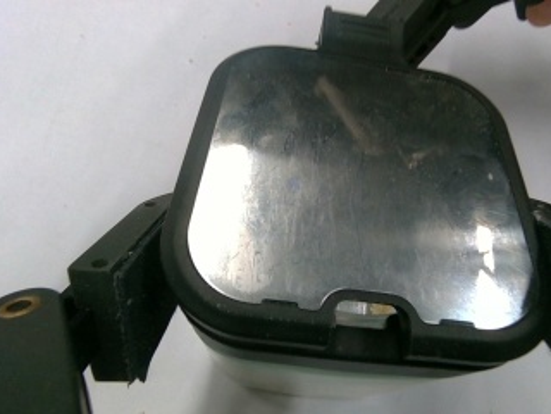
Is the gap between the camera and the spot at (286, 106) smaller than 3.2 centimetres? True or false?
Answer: false
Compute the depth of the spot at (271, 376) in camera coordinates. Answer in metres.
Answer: roughly 0.090 metres
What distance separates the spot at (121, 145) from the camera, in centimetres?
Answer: roughly 18.5 centimetres
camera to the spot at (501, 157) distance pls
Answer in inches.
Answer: roughly 3.0 inches
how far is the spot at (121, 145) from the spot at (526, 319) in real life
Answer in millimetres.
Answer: roughly 177 millimetres
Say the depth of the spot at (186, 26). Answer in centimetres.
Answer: roughly 23.1 centimetres
